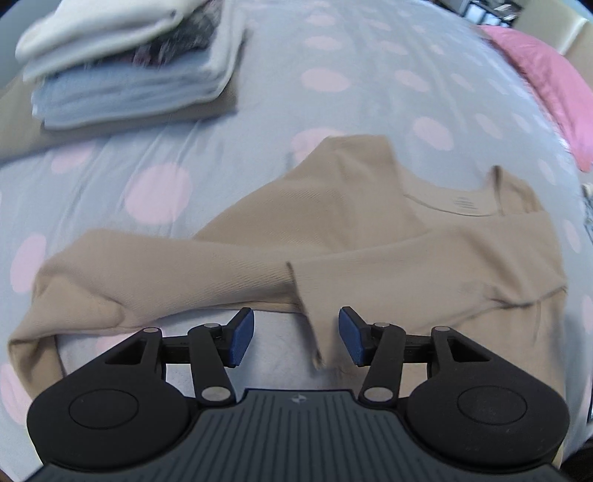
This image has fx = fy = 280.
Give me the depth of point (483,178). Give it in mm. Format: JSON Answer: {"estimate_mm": 322}
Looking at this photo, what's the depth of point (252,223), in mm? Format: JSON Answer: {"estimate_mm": 232}
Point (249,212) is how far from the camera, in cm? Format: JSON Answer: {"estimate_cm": 23.4}
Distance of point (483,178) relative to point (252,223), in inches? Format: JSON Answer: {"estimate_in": 12.9}
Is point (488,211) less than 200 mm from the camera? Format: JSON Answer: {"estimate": false}
